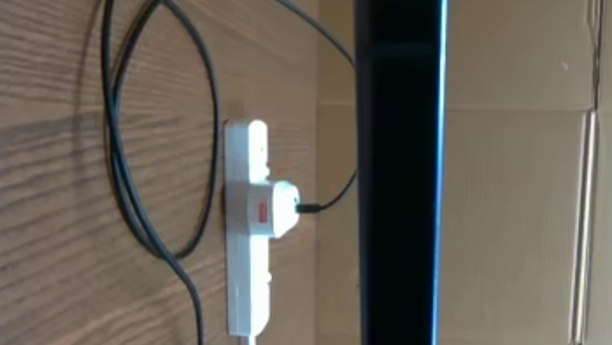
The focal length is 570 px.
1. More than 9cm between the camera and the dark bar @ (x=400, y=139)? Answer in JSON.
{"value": false}
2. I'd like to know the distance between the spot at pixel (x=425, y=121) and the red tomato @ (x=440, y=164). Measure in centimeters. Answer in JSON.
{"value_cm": null}
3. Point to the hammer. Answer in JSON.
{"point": null}
